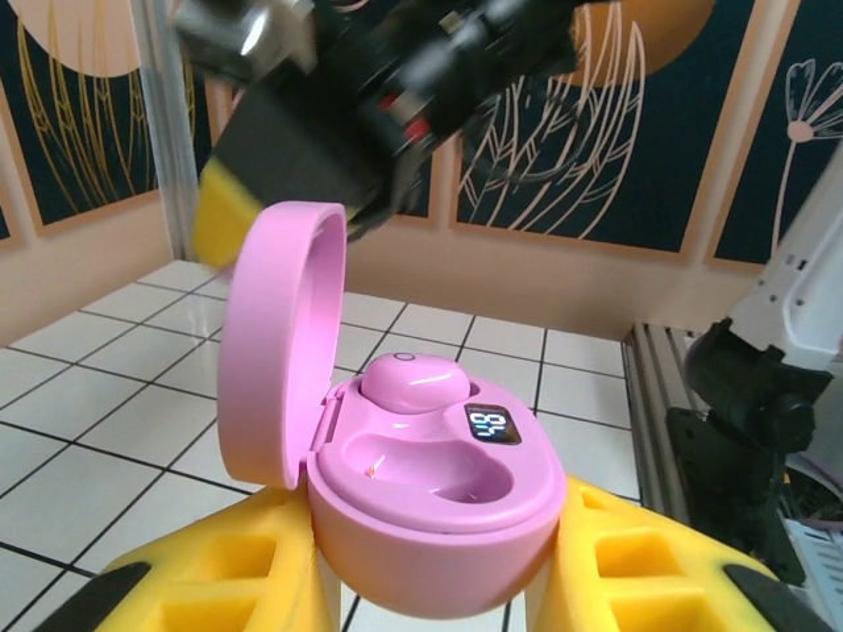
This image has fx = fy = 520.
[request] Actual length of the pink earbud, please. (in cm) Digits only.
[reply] 2
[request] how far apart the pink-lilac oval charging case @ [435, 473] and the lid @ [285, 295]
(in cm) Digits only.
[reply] 4
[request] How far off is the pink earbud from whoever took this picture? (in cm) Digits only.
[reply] 9
